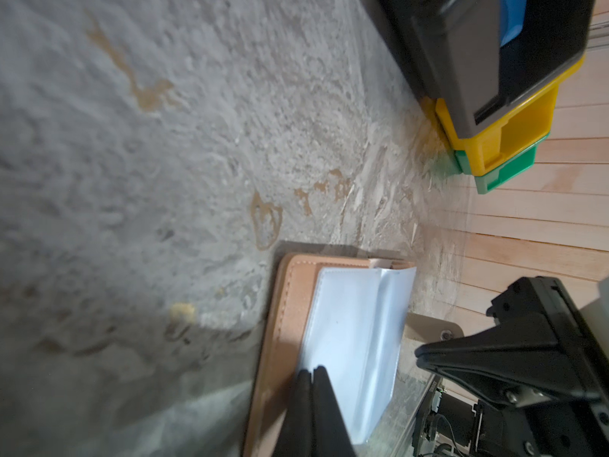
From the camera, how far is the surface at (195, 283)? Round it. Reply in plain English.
Looking through the camera, the surface at (195, 283) is about 6 cm away.
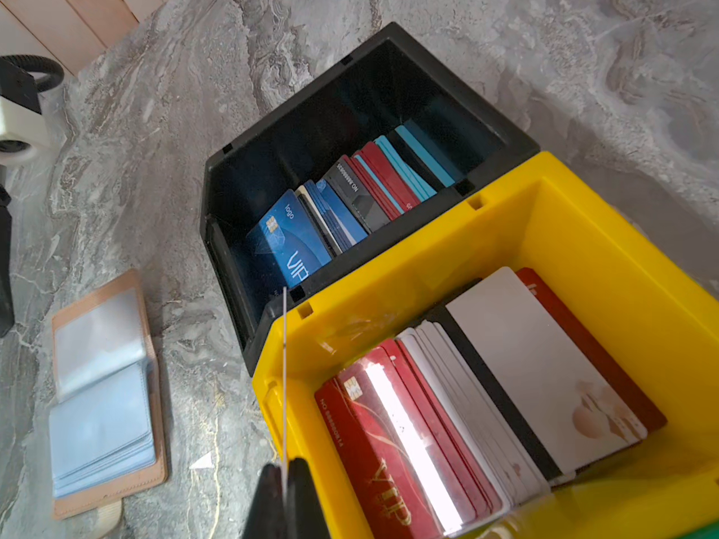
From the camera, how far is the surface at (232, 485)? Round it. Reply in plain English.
Looking through the camera, the surface at (232, 485) is about 23 cm away.
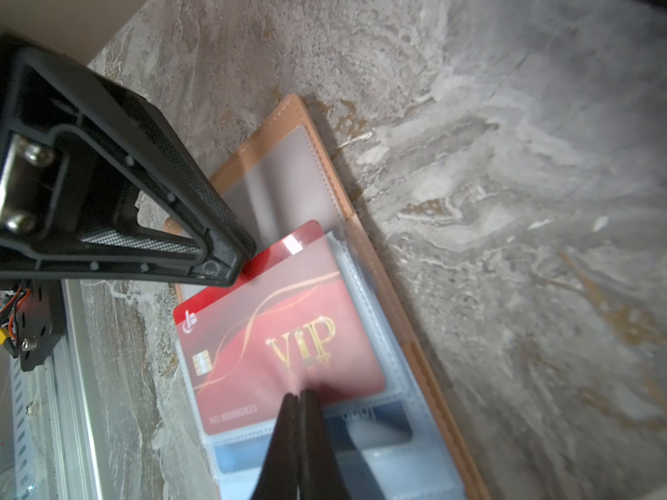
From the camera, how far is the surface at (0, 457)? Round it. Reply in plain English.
Looking through the camera, the surface at (0, 457) is about 23 cm away.
